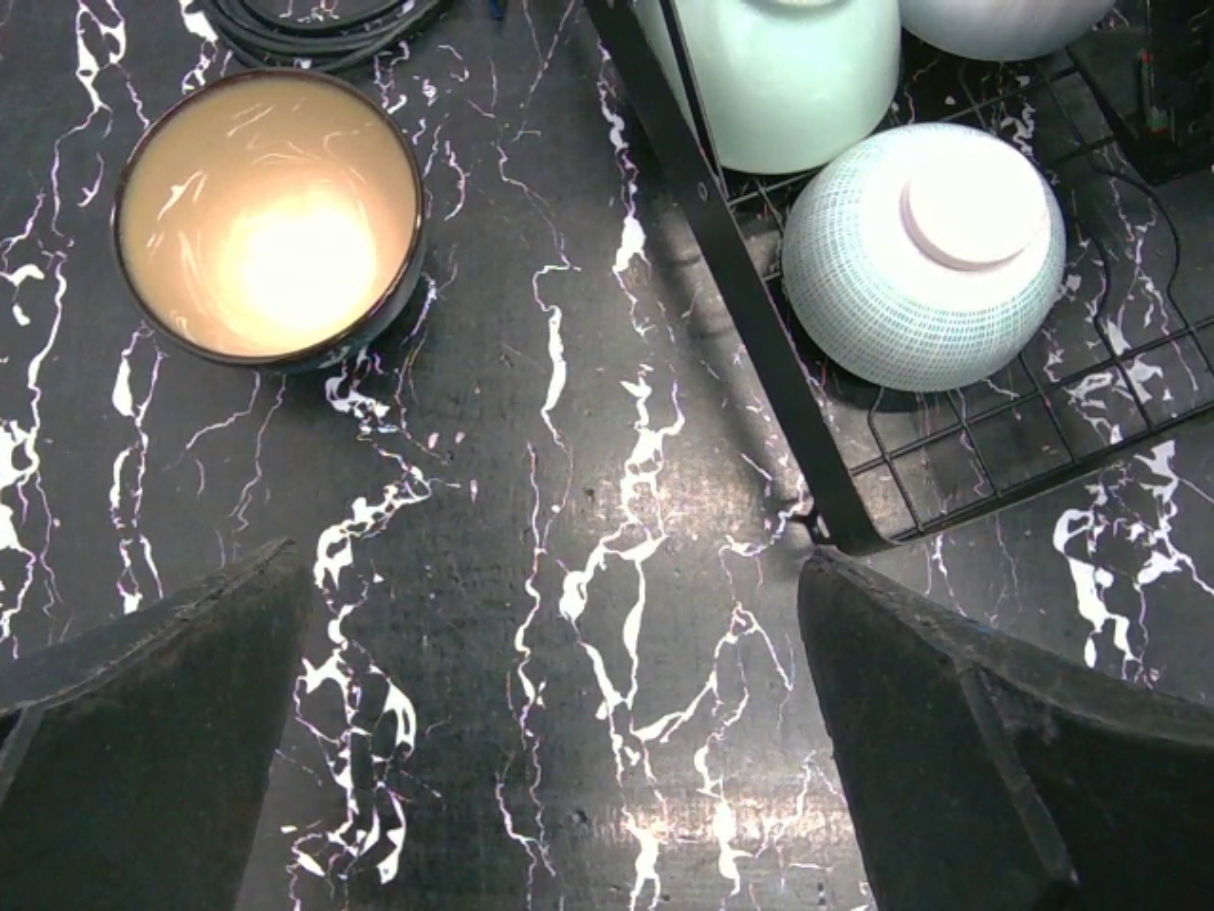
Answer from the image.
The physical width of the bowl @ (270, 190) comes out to 12 centimeters.
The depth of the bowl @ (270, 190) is 32 centimeters.
